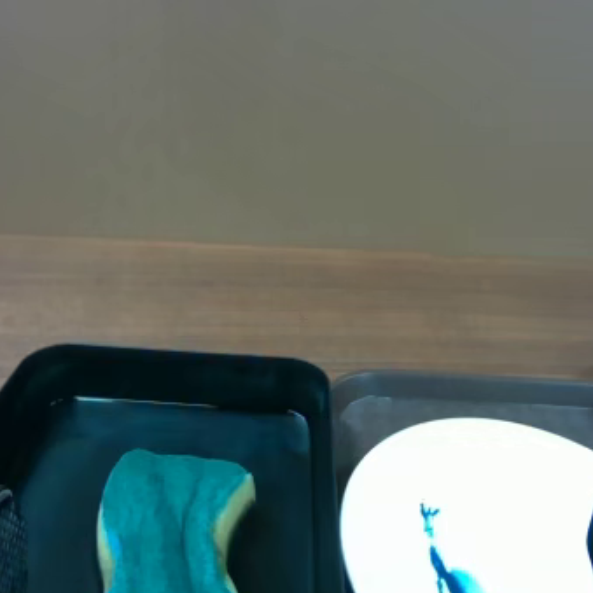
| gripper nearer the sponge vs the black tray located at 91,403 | The sponge |
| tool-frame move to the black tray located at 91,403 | Left by 13.8 cm, then down by 13.7 cm, then forward by 23.0 cm |
